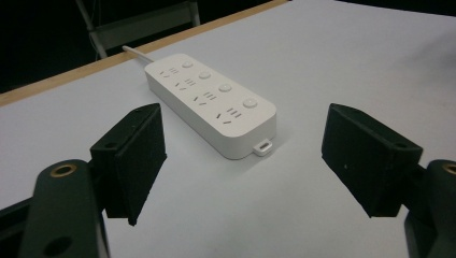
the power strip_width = 75 mm
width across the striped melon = not in the image
